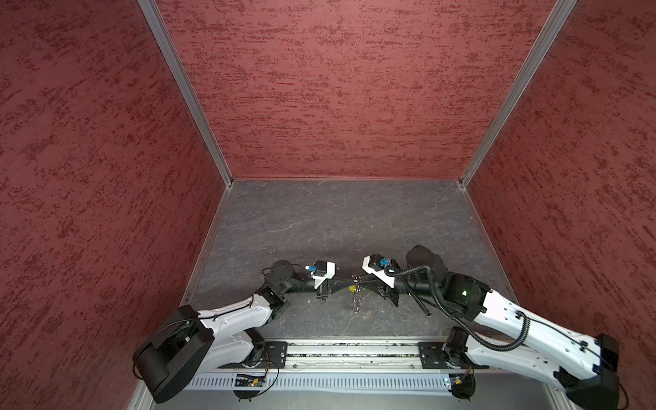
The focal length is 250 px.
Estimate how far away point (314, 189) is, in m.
1.200
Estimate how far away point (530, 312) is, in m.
0.475
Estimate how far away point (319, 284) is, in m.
0.627
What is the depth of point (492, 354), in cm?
58.1
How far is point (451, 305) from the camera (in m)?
0.507
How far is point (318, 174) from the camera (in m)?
1.261
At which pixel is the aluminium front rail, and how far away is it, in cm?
(407, 353), 76.6 cm
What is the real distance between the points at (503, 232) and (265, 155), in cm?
107.6
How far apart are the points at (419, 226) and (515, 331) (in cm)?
61.3
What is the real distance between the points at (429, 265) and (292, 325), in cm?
53.9
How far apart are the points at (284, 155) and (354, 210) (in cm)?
42.0
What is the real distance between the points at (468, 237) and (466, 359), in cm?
52.2
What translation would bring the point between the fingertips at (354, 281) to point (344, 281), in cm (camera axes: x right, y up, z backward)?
-2.8, 0.7, 1.6
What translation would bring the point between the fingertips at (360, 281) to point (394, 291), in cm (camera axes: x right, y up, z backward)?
7.4, 0.0, 7.7
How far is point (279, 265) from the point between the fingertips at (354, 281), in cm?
21.0
